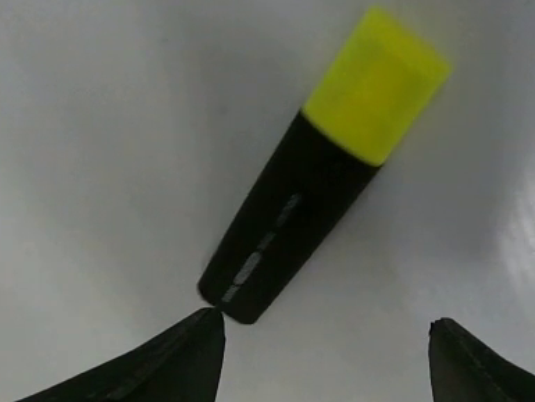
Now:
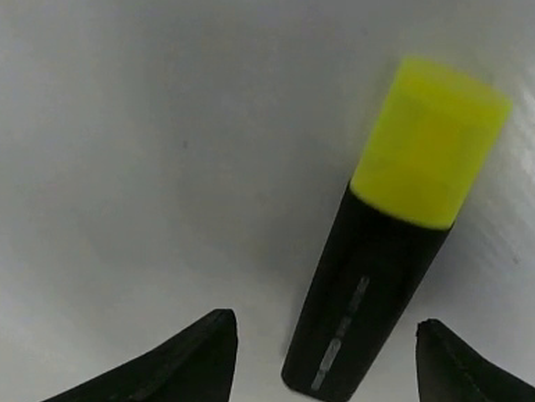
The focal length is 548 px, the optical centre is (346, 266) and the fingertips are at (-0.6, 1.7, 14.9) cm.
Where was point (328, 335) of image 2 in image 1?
[250, 248]
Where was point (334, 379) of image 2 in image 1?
[248, 295]
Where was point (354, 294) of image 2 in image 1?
[283, 210]
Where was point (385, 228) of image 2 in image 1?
[326, 152]
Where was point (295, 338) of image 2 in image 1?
[219, 250]
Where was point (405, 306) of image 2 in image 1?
[329, 230]
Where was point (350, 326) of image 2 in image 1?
[273, 241]
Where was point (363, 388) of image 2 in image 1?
[276, 309]
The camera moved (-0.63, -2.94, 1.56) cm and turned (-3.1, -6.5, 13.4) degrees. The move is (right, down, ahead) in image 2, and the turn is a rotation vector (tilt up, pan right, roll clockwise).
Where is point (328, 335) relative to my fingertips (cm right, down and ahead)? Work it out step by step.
In image 1: (250, 248)
Lens distortion: small
Without the rotation = (250, 248) rotated by (3.1, 6.5, -13.4) degrees = (307, 234)
Parallax in y = 234 - 335 = -101 px
Pixels from centre = 234 - 266 = -32 px
Depth = (focal length * move down - pixels from centre * move ahead) / parallax = (548 * (-2.94) - (-32) * 1.56) / (-101) = (-1611.12 - (-49.92)) / (-101) = -1561.2 / (-101) = 15.5 cm
Right of the camera = (x - centre x) * depth / focal length = (328 - 346) * 15.5 / 548 = -0.5 cm
Down from the camera = (y - centre y) * depth / focal length = (335 - 266) * 15.5 / 548 = 2.0 cm
From the fingertips = (right, down, depth) - fingertips = (-0.5, 2.0, 15.5) - (-0.6, 1.7, 14.9) = (0.1, 0.3, 0.6) cm
Would the fingertips close on that exact spot? yes
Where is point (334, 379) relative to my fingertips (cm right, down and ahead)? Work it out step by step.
In image 1: (248, 295)
Lens distortion: small
Without the rotation = (248, 295) rotated by (3.1, 6.5, -13.4) degrees = (317, 280)
Parallax in y = 280 - 379 = -99 px
Pixels from centre = 280 - 266 = 14 px
Depth = (focal length * move down - pixels from centre * move ahead) / parallax = (548 * (-2.94) - 14 * 1.56) / (-99) = (-1611.12 - 21.84) / (-99) = -1632.96 / (-99) = 16.5 cm
Right of the camera = (x - centre x) * depth / focal length = (334 - 346) * 16.5 / 548 = -0.4 cm
Down from the camera = (y - centre y) * depth / focal length = (379 - 266) * 16.5 / 548 = 3.4 cm
From the fingertips = (right, down, depth) - fingertips = (-0.4, 3.4, 16.5) - (-0.6, 1.7, 14.9) = (0.2, 1.7, 1.6) cm
Would the fingertips close on that exact spot? no
